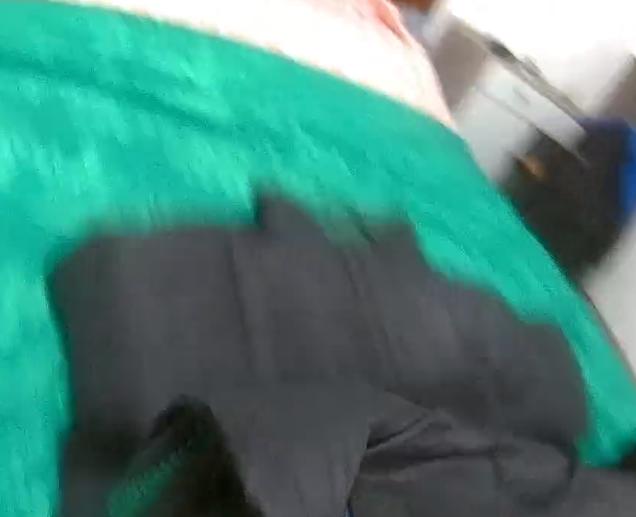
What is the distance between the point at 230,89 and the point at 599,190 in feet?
6.290

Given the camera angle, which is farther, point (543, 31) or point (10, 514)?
point (543, 31)

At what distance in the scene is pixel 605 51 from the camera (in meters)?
2.552

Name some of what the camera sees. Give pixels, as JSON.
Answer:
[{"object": "black jacket", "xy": [307, 352]}]

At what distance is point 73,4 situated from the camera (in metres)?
0.888

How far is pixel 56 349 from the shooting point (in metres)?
0.329

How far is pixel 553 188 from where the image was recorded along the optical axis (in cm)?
206.9

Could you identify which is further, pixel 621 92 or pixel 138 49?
pixel 621 92

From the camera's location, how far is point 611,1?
7.408ft

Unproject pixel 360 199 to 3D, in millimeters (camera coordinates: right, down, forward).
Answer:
(68, -96, 754)

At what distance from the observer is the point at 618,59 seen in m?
2.607

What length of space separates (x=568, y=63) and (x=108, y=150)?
9.975 feet

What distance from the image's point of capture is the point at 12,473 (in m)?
0.244

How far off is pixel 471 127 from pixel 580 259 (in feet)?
3.091

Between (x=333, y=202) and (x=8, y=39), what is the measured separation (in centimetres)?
66.9

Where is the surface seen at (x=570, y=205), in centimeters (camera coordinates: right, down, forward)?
(120.5, -29.7, 201.9)

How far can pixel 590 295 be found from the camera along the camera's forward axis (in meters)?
2.719

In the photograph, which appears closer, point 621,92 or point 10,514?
point 10,514
